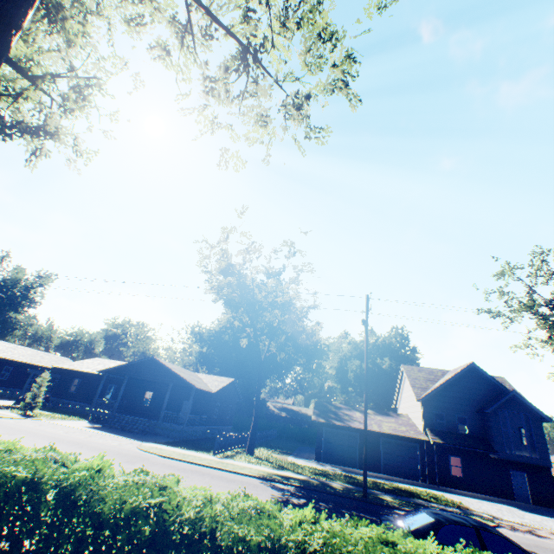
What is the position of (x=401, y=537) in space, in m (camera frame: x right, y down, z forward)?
(2.00, 4.20, 4.47)

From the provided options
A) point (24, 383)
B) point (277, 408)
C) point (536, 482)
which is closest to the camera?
point (536, 482)

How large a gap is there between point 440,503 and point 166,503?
2021 cm

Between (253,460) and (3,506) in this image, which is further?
(253,460)

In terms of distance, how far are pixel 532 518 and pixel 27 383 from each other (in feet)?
168

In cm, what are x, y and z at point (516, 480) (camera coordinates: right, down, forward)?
(2091, 1781, 2420)

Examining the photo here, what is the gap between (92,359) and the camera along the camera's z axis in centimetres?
3931

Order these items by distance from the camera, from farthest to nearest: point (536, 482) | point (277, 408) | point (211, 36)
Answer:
point (277, 408) → point (536, 482) → point (211, 36)

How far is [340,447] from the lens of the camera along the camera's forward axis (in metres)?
27.1

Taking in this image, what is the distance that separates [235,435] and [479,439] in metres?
22.3

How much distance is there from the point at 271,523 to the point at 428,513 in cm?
534

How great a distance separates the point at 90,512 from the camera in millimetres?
4781

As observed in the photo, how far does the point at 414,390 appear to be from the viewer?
29.1 meters

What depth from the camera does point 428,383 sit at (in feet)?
99.9

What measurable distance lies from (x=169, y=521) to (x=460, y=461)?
30.6 m

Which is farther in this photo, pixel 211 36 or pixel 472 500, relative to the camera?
pixel 472 500

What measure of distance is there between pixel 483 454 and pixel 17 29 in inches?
1486

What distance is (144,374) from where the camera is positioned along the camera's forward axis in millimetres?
28188

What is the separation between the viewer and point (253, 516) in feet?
14.7

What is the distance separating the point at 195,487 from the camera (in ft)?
17.7

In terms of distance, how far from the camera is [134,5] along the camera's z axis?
1030 cm

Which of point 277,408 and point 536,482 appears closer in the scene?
point 536,482

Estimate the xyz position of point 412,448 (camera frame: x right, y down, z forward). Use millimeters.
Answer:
(12853, 16303, 26281)
